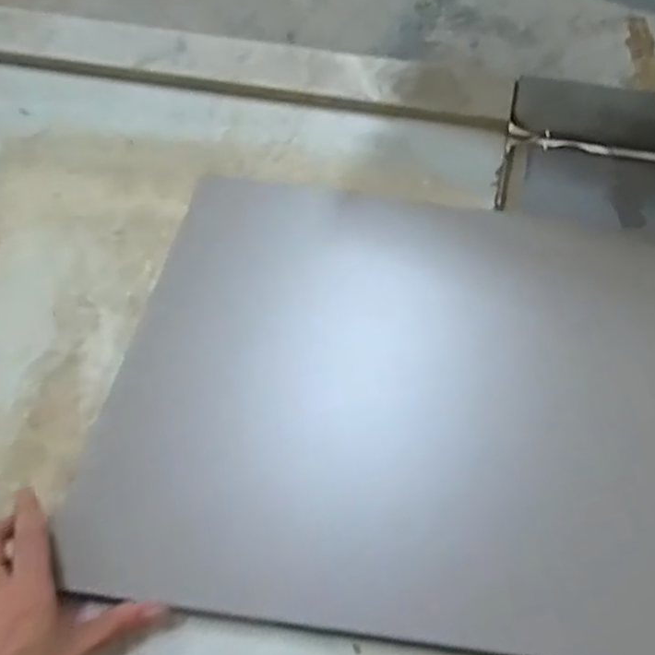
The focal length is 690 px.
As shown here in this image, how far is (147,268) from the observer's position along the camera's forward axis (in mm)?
647

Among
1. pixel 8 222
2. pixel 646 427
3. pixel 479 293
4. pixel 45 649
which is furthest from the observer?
pixel 8 222

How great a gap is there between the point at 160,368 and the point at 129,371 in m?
0.022

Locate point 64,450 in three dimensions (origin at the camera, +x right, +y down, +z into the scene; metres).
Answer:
(-0.186, 0.085, 0.586)

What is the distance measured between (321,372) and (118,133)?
1.014 feet

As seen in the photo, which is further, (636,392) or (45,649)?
(636,392)

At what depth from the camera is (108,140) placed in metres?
0.706

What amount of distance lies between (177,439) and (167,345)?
0.243ft

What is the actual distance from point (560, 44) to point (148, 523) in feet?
6.420

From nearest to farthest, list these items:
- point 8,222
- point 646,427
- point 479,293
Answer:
point 646,427 < point 479,293 < point 8,222

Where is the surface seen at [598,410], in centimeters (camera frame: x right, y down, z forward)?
(23.6, 7.3, 57.9)

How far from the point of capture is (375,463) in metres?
0.621

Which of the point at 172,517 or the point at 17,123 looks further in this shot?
the point at 17,123

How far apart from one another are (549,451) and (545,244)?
184 mm

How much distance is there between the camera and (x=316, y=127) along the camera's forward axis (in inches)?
27.08

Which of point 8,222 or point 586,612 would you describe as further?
point 8,222

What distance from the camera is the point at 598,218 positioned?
59.6 centimetres

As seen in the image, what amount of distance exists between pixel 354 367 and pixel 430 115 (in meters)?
0.257

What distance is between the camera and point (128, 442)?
0.582m

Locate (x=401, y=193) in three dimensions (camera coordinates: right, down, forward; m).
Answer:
(0.071, -0.129, 0.645)

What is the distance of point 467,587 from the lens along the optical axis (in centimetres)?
58.9

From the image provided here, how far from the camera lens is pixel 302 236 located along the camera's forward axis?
0.647 meters

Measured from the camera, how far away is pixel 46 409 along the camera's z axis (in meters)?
0.609
